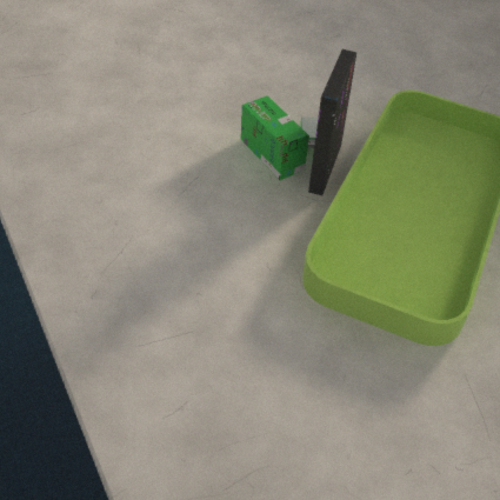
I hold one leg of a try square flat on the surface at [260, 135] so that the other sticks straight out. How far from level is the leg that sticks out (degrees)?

0

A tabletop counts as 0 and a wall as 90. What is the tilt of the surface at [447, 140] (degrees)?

0

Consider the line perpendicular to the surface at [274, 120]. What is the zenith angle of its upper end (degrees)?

0

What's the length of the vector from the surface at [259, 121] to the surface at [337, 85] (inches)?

4.1

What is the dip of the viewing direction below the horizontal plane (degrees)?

50

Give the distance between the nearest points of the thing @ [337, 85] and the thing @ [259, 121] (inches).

0.5

